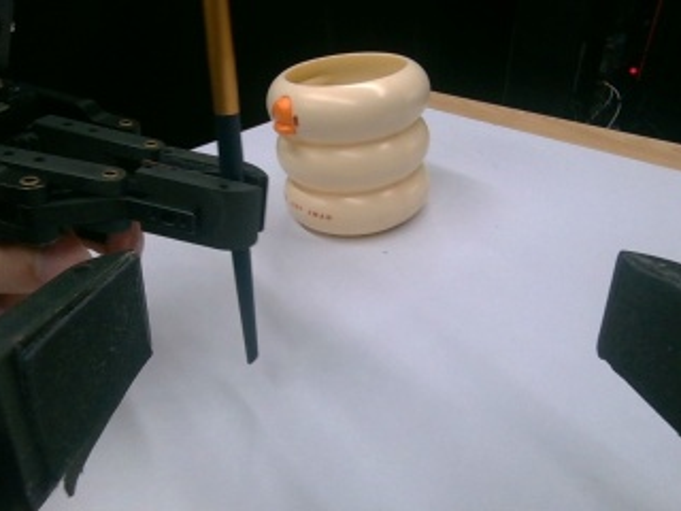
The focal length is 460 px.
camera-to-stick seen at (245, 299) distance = 18.5 centimetres
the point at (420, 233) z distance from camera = 30.6 centimetres
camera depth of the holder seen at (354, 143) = 27.0 centimetres
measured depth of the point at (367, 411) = 19.9 centimetres
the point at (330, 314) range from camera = 25.1 centimetres
